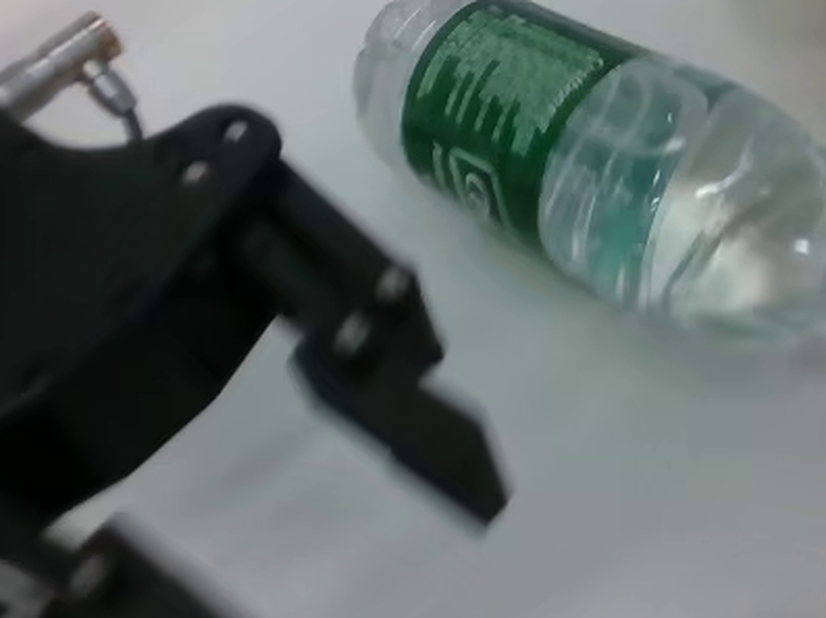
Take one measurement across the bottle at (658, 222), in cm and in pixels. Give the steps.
Physical span ≈ 5.8 cm
Edges: (622, 307), (721, 78)
Span in pixels = √((721 − 622)² + (307 − 78)²) = 249 px
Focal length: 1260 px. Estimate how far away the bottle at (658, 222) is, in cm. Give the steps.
Depth = focal length × physical span / span in pixels = 1260 × 5.8 / 249 = 29.3 cm
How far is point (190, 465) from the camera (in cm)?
34.5
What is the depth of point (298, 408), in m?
0.345
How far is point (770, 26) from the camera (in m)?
0.378
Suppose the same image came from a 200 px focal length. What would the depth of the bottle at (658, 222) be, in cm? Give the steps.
Depth = focal length × physical span / span in pixels = 200 × 5.8 / 249 = 4.7 cm
